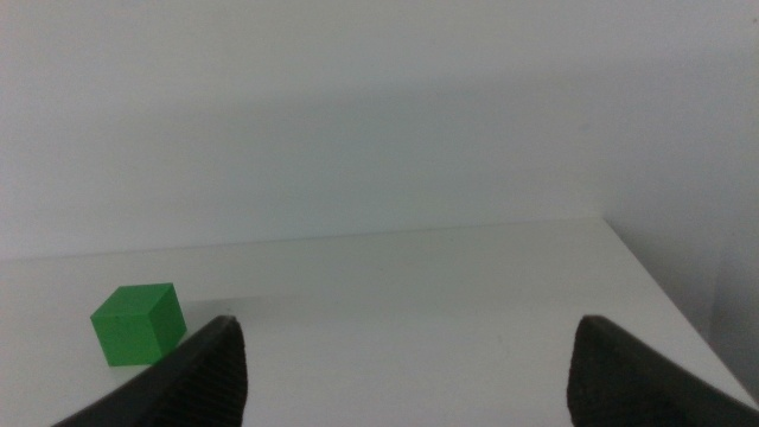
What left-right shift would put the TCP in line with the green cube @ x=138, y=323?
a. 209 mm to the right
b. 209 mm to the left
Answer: b.
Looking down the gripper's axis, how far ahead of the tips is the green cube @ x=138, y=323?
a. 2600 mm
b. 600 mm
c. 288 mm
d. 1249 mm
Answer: c.
